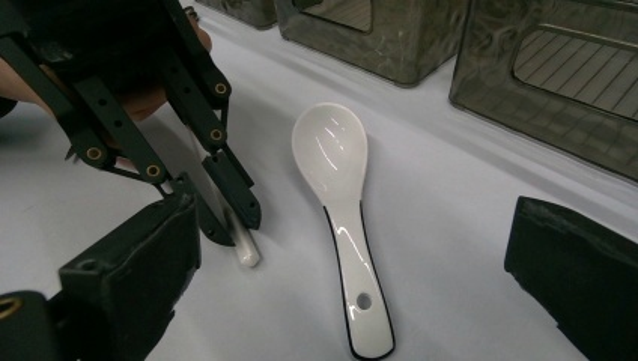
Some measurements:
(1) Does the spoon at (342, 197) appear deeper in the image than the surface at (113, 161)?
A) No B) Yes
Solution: B
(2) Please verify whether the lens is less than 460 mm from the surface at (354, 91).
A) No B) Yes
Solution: B
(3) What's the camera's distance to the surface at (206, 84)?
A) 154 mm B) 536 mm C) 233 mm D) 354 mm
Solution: A
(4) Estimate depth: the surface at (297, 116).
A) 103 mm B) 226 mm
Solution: B
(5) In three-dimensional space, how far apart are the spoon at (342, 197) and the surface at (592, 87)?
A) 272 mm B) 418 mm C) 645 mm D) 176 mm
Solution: D
